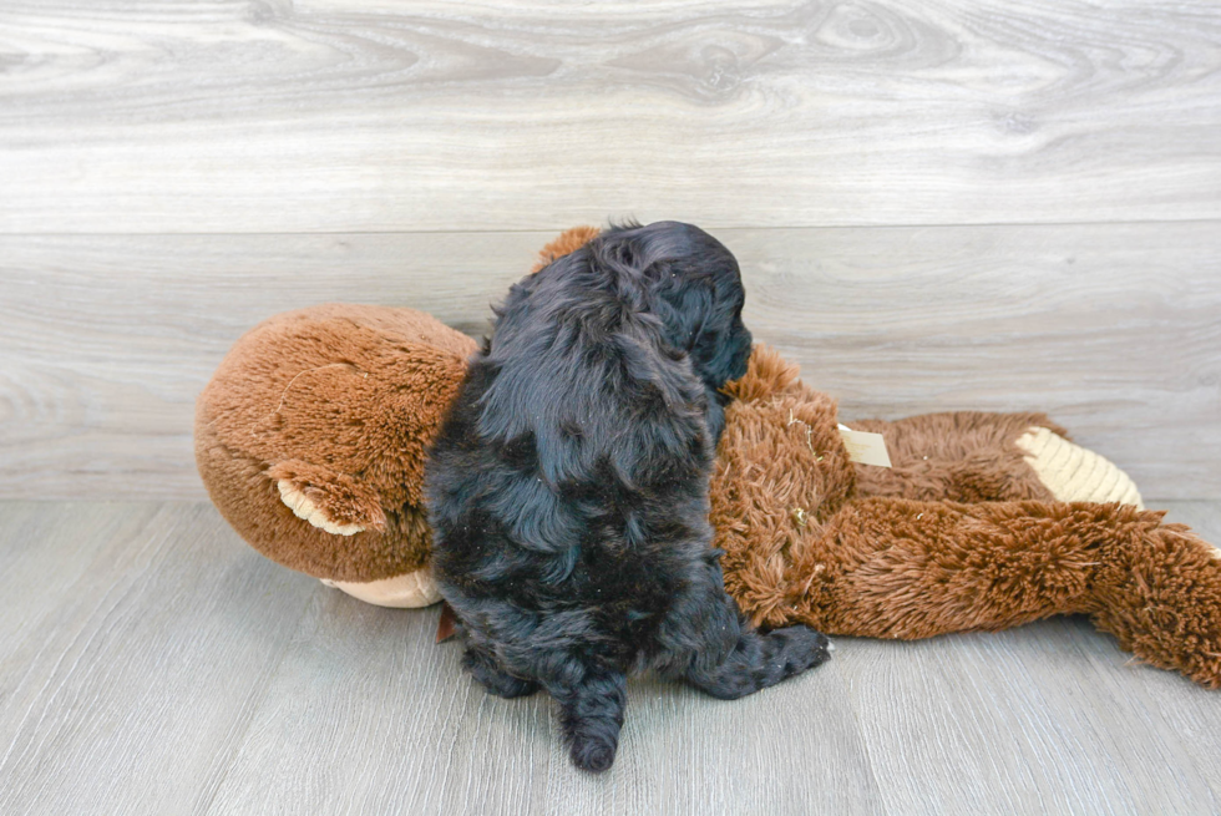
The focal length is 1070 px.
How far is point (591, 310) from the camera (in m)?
0.605
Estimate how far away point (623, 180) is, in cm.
75.9
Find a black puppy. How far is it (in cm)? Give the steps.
Location: (602, 487)
Opposite edges: (587, 768), (613, 229)
Size in pixels = sqrt((613 - 587)^2 + (768 - 229)^2) = 540 px
Real size: about 30.0 cm
Distance = focal length * real size / size in pixels = 1070 * 30.0 / 540 = 59.4 cm
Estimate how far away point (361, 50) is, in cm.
73.1
